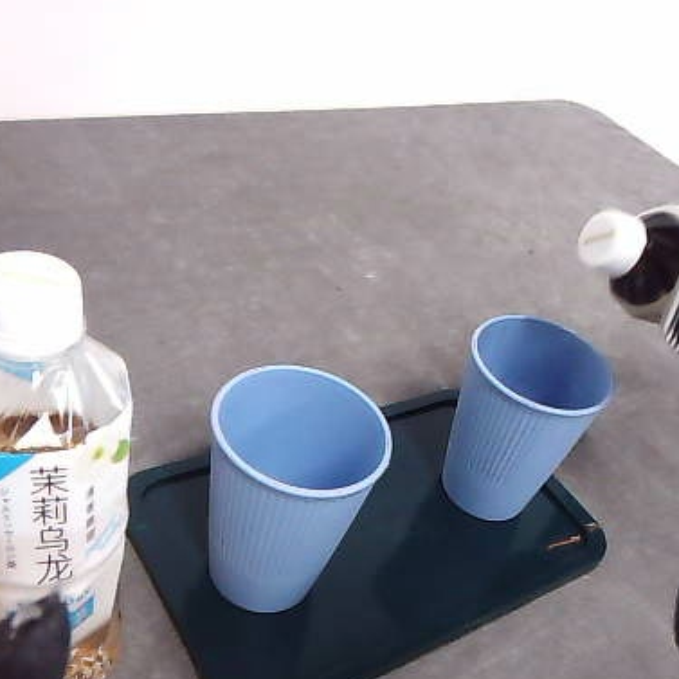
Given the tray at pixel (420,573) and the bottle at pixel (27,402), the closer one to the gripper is the bottle.
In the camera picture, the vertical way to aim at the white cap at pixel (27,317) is up.
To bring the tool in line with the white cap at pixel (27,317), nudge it left.
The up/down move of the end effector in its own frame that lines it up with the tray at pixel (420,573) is 178 mm down.
